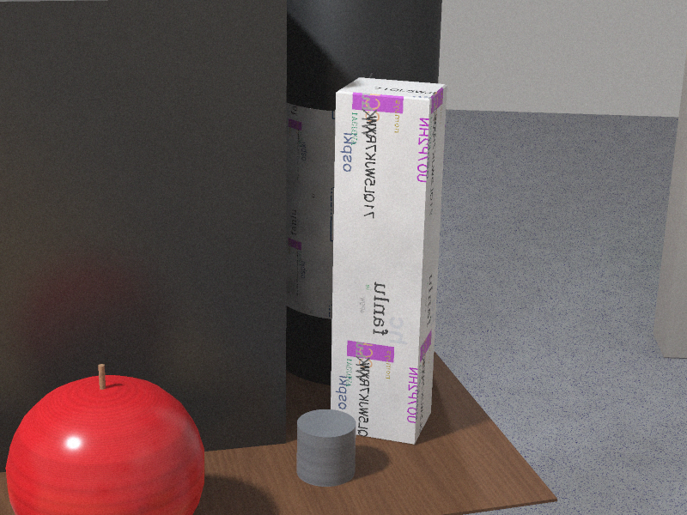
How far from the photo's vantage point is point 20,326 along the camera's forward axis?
1.734 feet

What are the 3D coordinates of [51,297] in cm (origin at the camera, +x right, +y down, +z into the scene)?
(-13.3, 1.8, 52.7)

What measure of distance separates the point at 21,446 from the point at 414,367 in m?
0.196

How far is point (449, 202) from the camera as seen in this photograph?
3.855m

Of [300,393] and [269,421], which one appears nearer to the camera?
[269,421]

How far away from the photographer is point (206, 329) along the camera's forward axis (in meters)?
0.551

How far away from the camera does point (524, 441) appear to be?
232.8cm

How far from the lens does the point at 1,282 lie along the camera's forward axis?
0.520 m

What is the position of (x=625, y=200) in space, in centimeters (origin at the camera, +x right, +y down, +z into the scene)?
(95.1, -19.3, 391.1)

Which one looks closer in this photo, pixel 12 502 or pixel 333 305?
pixel 12 502

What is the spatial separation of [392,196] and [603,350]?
2.301m

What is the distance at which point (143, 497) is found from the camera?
44.9 centimetres

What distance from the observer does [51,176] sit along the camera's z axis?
509mm

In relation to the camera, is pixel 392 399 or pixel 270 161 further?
pixel 392 399

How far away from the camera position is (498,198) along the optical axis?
12.802ft

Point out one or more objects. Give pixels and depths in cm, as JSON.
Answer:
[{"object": "box", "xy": [386, 253], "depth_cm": 55.3}]

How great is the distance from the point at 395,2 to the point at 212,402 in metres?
0.217

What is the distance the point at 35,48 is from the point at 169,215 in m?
0.094
